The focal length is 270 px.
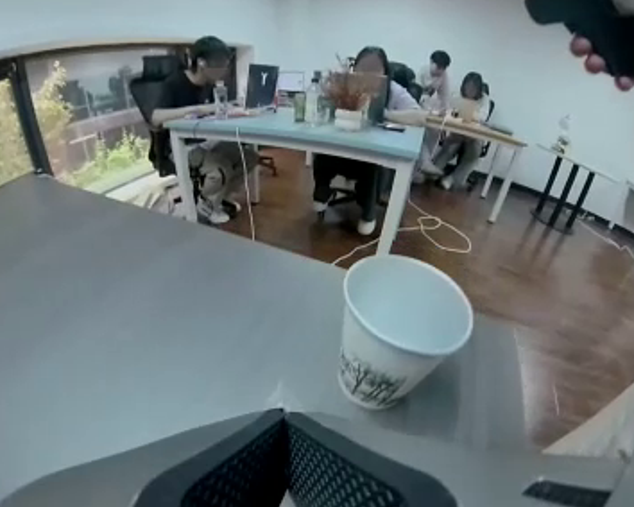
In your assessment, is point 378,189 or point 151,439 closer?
point 151,439

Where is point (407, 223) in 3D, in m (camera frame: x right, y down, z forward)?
(0.697, -0.238, 2.057)

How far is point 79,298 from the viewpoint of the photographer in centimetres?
22.0

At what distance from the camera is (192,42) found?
2.109 meters

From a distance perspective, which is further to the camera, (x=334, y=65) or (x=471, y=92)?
(x=334, y=65)

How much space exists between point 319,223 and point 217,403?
1.769m

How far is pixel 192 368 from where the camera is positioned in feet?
0.599

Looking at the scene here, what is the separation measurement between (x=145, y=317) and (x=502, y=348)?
0.333 meters

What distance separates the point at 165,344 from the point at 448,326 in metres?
0.213

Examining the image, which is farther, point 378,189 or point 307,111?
point 378,189

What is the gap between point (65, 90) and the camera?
4.306ft

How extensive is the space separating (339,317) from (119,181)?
2630mm

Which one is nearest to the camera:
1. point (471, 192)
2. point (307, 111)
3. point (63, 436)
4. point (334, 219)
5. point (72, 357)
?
point (63, 436)

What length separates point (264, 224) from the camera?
1805 mm

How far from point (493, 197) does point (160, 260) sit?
3497 mm

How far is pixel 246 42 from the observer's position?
2.762m

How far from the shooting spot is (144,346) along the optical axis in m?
0.190

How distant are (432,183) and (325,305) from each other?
3092 mm

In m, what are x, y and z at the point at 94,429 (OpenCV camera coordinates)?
(-0.151, 0.119, 0.126)

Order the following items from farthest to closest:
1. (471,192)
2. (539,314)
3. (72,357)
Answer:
(471,192) > (539,314) > (72,357)

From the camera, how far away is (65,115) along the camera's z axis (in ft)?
4.538

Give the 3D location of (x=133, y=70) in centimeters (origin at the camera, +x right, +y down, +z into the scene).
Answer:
(-152.9, -162.5, 179.9)

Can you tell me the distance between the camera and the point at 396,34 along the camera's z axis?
2.968m
